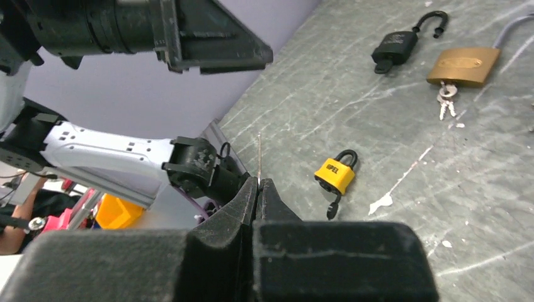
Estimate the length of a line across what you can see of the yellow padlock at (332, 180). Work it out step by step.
Real size ≈ 4.7 cm
Opposite edges: (316, 172), (346, 187)
Apparent size = √((346 − 316)² + (187 − 172)²) = 34 px
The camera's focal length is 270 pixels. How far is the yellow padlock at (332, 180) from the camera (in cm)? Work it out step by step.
Depth = focal length × real size ÷ apparent size = 270 × 4.7 ÷ 34 = 37.3 cm
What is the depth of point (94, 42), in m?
0.242
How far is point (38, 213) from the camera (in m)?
1.241
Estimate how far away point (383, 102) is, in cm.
41.7
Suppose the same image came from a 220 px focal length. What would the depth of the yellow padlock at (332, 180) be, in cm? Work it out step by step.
Depth = focal length × real size ÷ apparent size = 220 × 4.7 ÷ 34 = 30.4 cm
